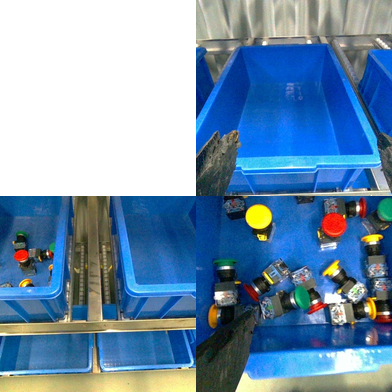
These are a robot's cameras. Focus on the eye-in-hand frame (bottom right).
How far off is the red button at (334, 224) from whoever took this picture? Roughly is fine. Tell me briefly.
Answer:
Close to 30 centimetres.
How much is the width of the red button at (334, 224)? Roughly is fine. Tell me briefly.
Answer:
Close to 4 centimetres.
